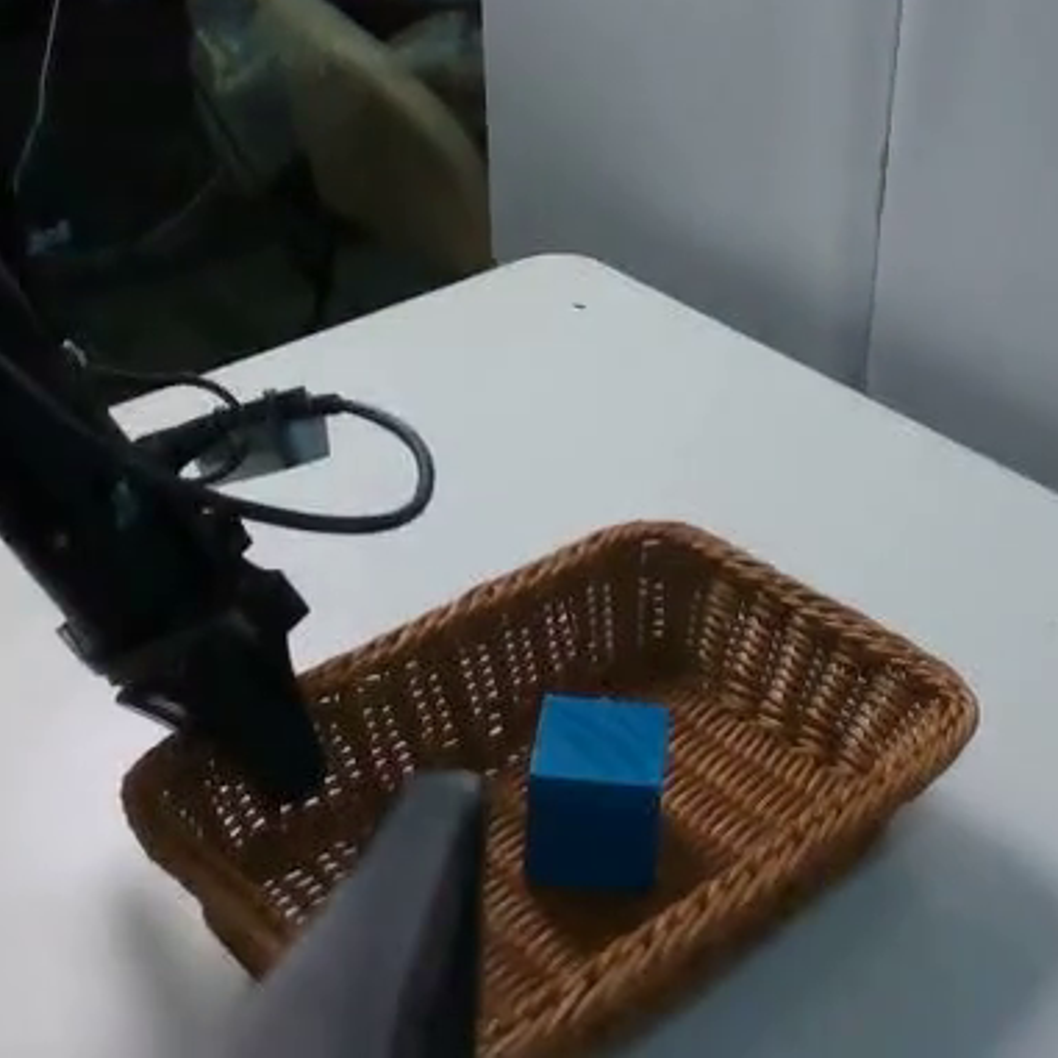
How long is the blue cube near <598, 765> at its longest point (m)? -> about 0.072 meters
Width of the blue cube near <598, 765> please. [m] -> about 0.050 meters
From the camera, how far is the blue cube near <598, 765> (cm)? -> about 64.2 centimeters
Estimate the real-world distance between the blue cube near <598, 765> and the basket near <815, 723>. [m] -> about 0.126 meters
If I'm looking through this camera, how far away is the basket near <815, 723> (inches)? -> about 28.5 inches
